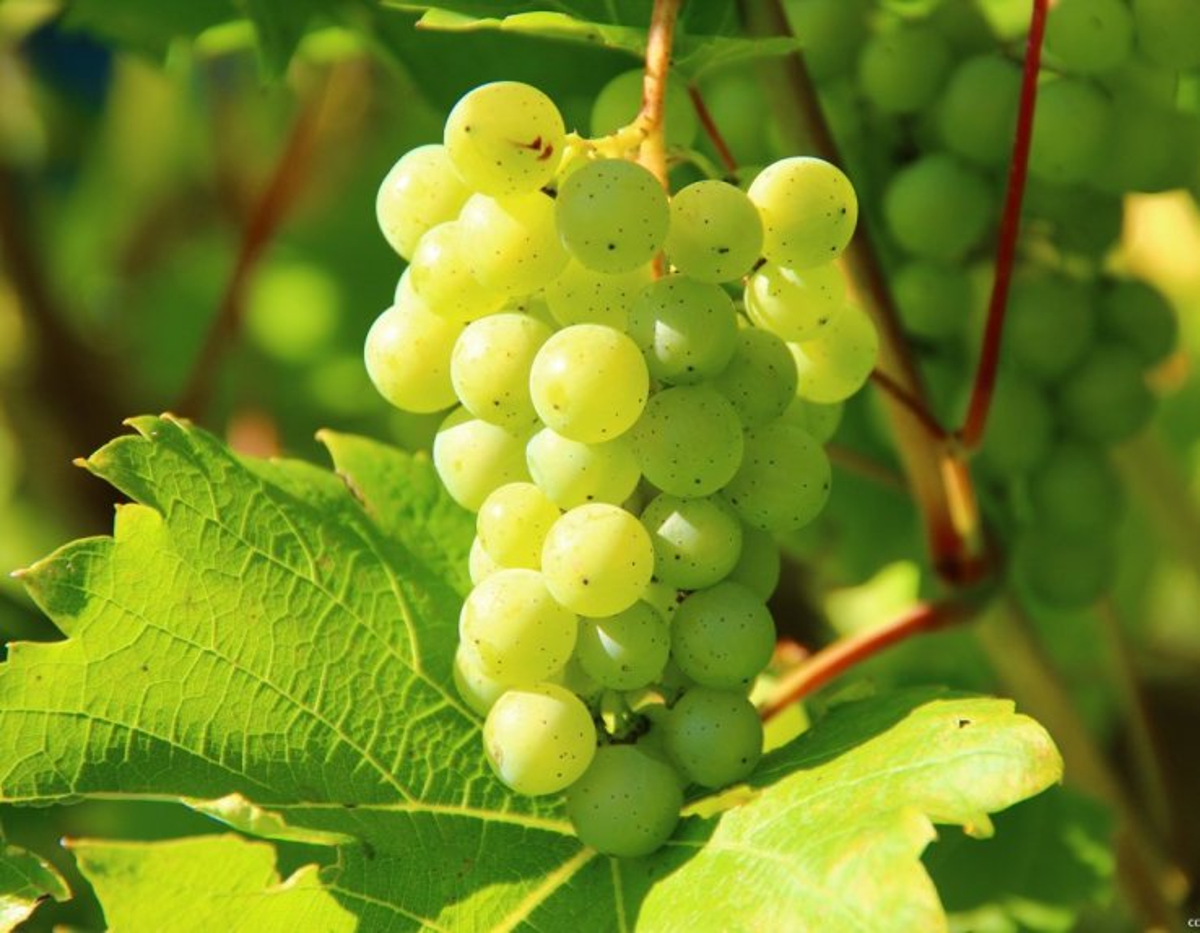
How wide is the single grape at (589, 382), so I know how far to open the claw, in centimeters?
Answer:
1.5 cm
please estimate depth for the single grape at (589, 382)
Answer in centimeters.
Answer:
It's 31.3 cm away.
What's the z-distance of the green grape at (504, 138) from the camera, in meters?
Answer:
Roughly 0.313 m.
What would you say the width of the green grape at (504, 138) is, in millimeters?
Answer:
15 mm or so.
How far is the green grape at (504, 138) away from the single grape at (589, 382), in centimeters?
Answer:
Just about 3.3 cm.
